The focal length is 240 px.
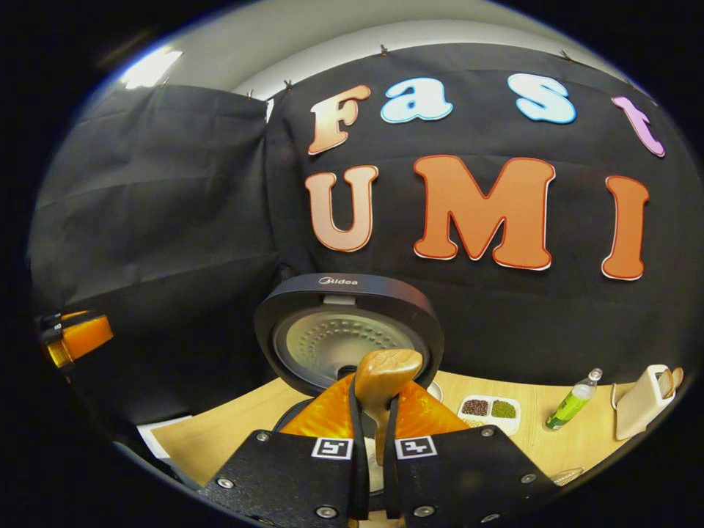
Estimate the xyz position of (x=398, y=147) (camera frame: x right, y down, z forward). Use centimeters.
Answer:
(13.5, -40.4, 62.4)

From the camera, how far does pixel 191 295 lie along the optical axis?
73.8cm

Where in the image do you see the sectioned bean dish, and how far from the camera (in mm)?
[489, 410], 375 mm

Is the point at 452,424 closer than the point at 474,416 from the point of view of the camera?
Yes

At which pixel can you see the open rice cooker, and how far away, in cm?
(348,333), 28.0 cm

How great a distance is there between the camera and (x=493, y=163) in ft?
1.515

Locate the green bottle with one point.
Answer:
(569, 402)

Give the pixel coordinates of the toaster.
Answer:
[642,401]

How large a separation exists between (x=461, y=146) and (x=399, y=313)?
57.0 cm

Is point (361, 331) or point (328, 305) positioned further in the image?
point (361, 331)

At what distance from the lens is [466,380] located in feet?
1.736

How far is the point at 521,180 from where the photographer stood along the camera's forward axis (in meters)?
0.424

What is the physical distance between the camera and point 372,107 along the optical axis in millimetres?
645

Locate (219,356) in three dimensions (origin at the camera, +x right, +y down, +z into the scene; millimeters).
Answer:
(-584, 447, 824)

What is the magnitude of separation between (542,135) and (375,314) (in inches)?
25.15

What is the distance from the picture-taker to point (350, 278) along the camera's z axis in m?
0.213

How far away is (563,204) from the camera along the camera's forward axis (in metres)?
0.371

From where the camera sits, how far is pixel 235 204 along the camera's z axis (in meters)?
0.909

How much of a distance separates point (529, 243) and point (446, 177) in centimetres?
28.9

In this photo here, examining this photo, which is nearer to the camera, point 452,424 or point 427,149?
point 452,424

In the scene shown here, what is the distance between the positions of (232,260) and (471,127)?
1012mm
